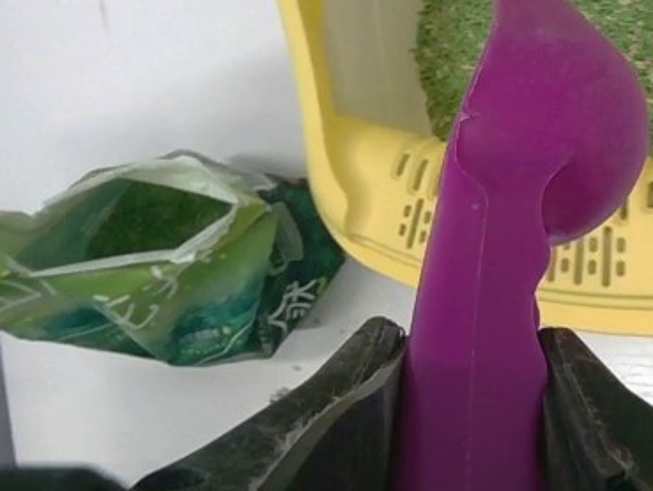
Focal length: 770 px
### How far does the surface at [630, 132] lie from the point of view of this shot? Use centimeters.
16.2 centimeters.

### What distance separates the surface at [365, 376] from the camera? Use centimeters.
10.6 centimeters.

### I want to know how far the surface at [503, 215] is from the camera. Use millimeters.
139 millimeters.

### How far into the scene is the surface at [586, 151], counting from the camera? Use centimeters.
15.5 centimeters.

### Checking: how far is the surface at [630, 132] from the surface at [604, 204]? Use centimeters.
1.8 centimeters.

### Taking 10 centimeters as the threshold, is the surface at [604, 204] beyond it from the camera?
Yes.

